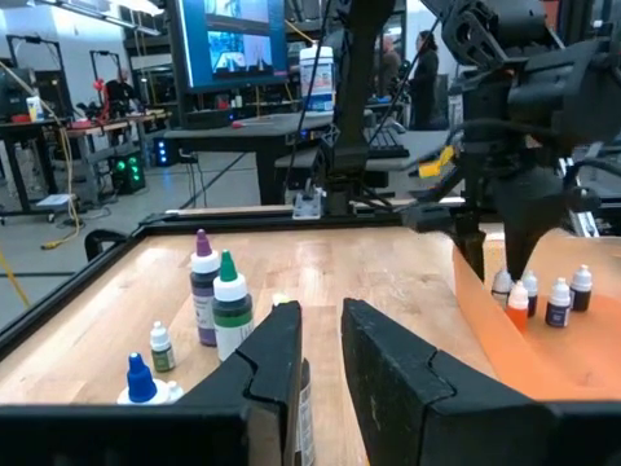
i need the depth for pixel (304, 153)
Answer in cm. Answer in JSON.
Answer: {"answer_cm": 111.4}
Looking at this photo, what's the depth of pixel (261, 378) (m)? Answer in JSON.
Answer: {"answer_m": 0.064}
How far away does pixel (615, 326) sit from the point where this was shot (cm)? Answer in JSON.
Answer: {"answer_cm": 43.3}
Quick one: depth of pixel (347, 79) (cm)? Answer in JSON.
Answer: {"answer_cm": 64.0}
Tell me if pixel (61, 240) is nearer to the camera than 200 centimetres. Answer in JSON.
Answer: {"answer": false}
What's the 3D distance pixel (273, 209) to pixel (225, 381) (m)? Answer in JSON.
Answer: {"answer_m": 0.823}
